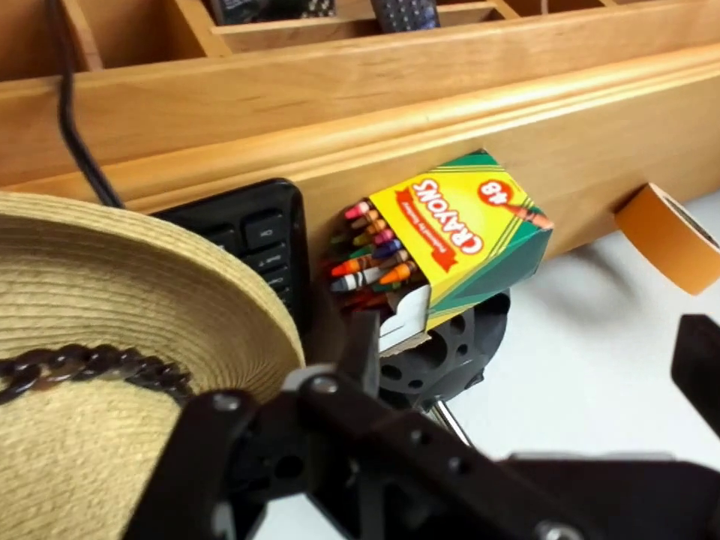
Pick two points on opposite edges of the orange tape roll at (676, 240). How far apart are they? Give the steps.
Actual size ≈ 12.1 cm
Opposite edges: (629, 196), (713, 284)
Size in pixels = √((713 − 629)² + (284 − 196)²) = 122 px
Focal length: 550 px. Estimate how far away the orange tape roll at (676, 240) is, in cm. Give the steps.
Depth = focal length × actual size ÷ size in pixels = 550 × 12.1 ÷ 122 = 54.5 cm
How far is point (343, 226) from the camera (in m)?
0.338
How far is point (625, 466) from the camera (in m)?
0.094
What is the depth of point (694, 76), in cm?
45.2
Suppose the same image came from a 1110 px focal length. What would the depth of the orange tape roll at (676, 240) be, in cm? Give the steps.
Depth = focal length × actual size ÷ size in pixels = 1110 × 12.1 ÷ 122 = 110.1 cm
